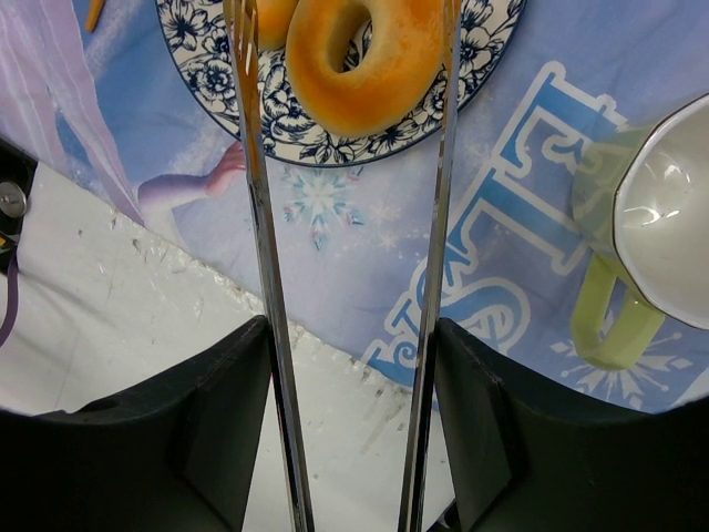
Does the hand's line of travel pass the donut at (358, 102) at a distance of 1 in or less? Yes
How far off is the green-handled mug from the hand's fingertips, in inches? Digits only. 7.6
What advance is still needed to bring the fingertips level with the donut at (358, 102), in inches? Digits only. 5.0
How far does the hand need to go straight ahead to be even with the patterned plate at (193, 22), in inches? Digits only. 8.1
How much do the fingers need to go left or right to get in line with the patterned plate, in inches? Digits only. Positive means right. -3.9
